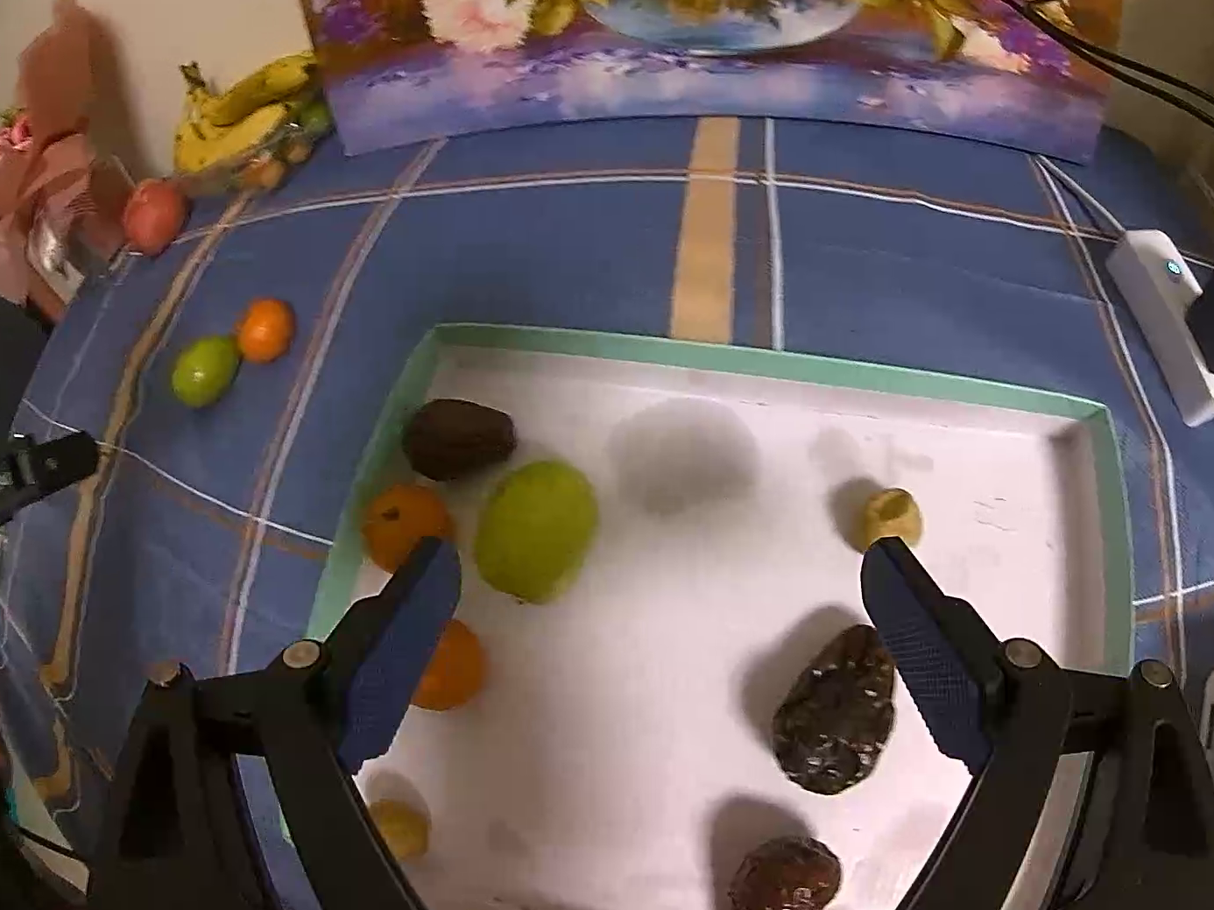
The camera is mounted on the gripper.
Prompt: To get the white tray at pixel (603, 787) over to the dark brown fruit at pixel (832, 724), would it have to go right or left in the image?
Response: Right.

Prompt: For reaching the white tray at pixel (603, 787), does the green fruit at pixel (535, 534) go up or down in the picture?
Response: Down.

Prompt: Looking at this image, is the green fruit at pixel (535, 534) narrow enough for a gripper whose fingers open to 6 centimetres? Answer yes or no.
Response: Yes.

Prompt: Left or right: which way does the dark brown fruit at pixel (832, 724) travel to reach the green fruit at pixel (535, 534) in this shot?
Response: Left.

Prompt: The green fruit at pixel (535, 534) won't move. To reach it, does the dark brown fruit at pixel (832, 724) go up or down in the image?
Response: Up.

